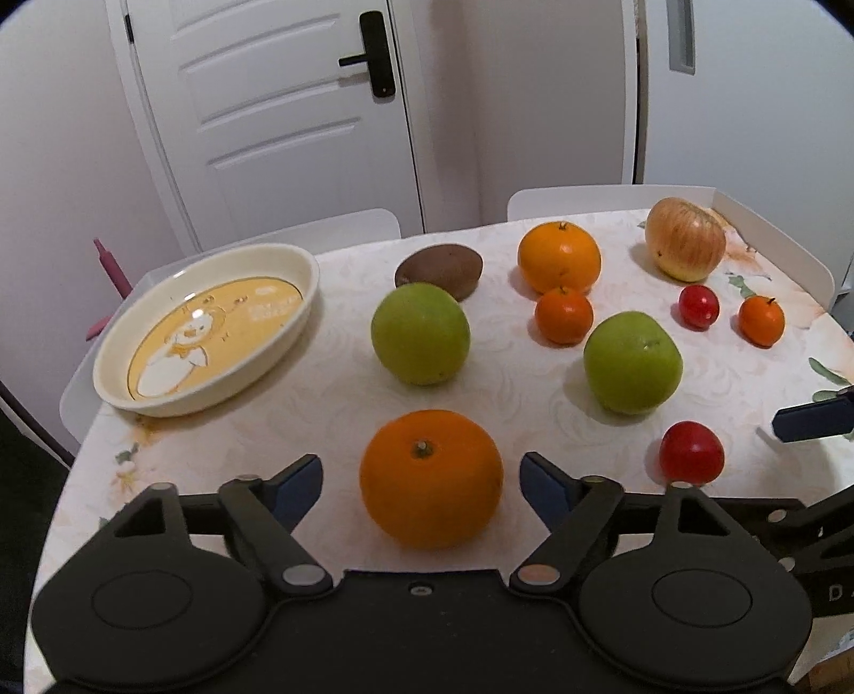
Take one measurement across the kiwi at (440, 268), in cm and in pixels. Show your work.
Real size ≈ 5.6 cm
Endpoints: (404, 260), (480, 278)
Apparent size = √((480 - 404)² + (278 - 260)²) = 78 px
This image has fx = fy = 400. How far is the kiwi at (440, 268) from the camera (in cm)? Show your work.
Distance from the camera = focal length × real size / apparent size = 400 × 5.6 / 78 = 28.7 cm
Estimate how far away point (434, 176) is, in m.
1.141
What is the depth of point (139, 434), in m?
0.226
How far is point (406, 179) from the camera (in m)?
1.139
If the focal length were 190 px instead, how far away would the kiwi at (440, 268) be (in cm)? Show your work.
Distance from the camera = focal length × real size / apparent size = 190 × 5.6 / 78 = 13.6 cm
